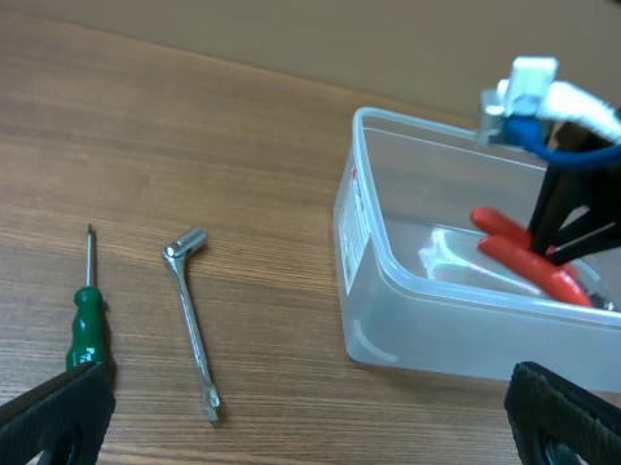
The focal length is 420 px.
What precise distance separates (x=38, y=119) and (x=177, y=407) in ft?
1.01

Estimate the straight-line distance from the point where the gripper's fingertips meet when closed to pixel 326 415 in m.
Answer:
0.17

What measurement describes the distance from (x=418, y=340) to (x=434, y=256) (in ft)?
0.46

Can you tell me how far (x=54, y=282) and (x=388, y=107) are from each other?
47.5cm

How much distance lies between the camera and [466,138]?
0.35 meters

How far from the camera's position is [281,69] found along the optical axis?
0.59 metres

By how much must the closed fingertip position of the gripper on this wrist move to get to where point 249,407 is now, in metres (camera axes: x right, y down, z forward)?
(-0.035, 0.066, 0.145)

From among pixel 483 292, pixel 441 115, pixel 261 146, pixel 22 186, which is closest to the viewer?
pixel 483 292

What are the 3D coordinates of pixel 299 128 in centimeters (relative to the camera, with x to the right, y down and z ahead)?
(-1.3, -12.1, 48.8)

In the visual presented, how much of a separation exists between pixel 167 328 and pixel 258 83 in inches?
14.99

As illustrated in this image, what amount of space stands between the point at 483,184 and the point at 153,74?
0.39 m

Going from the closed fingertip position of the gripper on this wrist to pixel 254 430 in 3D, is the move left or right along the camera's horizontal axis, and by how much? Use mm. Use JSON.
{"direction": "left", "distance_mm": 31}

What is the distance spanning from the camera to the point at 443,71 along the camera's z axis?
1.952ft

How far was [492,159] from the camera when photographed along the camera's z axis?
14.13 inches

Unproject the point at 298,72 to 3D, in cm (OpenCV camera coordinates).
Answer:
(-1.7, -22.6, 59.3)

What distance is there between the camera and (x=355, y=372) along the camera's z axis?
274 millimetres

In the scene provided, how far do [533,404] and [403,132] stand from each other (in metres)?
0.28

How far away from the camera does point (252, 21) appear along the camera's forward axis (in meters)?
0.55

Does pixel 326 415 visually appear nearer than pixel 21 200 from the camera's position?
Yes

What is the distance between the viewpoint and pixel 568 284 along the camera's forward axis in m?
0.29

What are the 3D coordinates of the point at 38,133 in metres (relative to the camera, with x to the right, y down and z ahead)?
(-0.239, -0.087, 0.367)

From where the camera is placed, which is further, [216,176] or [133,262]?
[216,176]

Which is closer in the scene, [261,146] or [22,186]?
[22,186]

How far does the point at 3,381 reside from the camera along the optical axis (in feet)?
0.71

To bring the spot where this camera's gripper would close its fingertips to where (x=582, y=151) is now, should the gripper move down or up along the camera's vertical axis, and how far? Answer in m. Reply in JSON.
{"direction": "up", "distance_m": 0.081}

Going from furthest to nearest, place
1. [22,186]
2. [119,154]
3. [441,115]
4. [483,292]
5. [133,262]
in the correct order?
[441,115], [119,154], [22,186], [133,262], [483,292]

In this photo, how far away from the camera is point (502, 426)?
272mm
